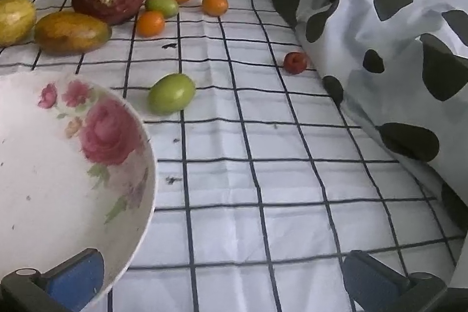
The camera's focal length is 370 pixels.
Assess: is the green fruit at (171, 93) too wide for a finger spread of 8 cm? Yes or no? no
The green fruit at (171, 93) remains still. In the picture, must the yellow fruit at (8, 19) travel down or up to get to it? down
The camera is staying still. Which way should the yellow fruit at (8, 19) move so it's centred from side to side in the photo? right
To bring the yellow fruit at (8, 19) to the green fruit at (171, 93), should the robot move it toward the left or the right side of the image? right
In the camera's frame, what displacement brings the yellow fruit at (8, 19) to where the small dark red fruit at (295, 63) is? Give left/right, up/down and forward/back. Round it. right: 28 cm, down: 4 cm, forward: 5 cm
